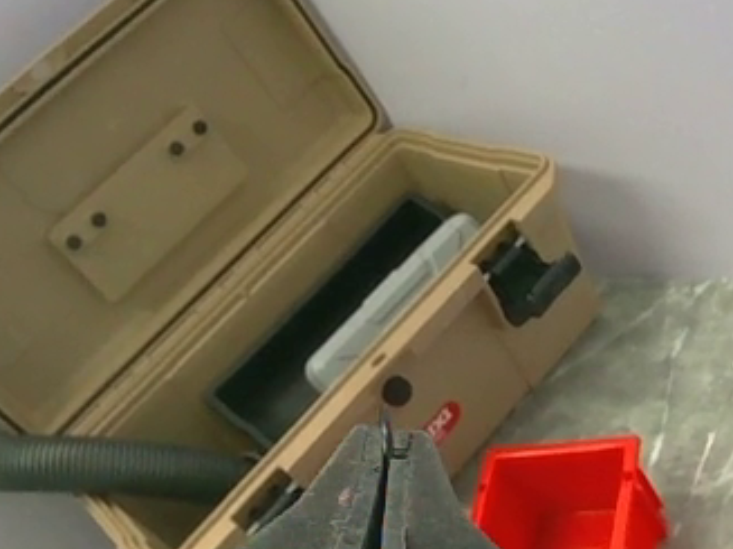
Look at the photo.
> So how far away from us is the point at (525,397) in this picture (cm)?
85.0
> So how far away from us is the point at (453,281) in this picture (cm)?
73.3
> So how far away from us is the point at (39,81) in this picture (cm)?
80.2
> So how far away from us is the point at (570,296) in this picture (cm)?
83.3
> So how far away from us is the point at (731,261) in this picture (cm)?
82.0
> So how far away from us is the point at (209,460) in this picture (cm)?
79.6
